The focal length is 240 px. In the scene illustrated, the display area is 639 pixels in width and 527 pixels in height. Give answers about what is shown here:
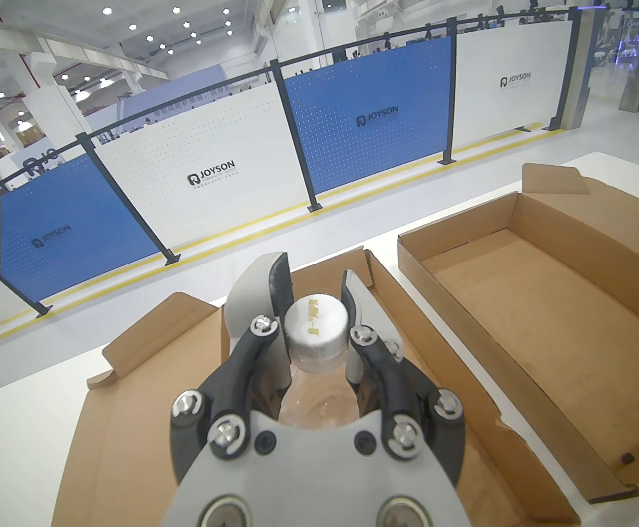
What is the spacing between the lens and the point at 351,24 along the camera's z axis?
2.501m

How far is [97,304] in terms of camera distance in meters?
2.068

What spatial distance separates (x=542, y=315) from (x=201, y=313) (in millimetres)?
436

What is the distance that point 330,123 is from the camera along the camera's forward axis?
6.466ft

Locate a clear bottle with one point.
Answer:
(315, 325)

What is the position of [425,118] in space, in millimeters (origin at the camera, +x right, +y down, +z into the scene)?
(1022, -1416, 2119)

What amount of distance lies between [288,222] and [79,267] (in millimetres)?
2046

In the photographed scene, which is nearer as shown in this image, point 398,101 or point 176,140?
point 176,140

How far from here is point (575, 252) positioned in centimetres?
29.8

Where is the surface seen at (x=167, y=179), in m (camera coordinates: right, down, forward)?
(-1.207, -0.776, 1.938)

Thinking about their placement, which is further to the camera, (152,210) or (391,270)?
(152,210)

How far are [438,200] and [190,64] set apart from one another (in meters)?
3.512

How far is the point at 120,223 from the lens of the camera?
2.029 m

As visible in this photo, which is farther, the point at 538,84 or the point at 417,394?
the point at 538,84

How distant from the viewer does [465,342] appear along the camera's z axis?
26.9cm

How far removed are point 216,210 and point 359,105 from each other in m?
1.543

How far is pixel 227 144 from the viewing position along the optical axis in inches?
74.88

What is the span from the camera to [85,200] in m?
1.845
